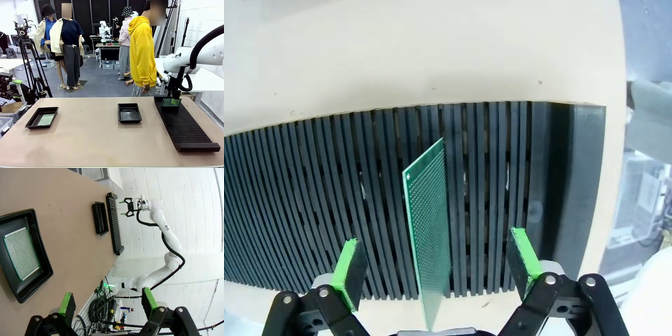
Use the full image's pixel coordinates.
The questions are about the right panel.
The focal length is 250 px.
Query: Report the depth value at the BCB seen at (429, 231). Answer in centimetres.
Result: 14.9 centimetres
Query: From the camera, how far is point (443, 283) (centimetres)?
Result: 19.3 centimetres
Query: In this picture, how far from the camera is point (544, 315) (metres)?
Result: 0.075 metres
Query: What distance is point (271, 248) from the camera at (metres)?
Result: 0.201 metres
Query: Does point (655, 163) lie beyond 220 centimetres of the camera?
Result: No
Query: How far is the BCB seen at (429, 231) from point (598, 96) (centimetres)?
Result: 18.4 centimetres
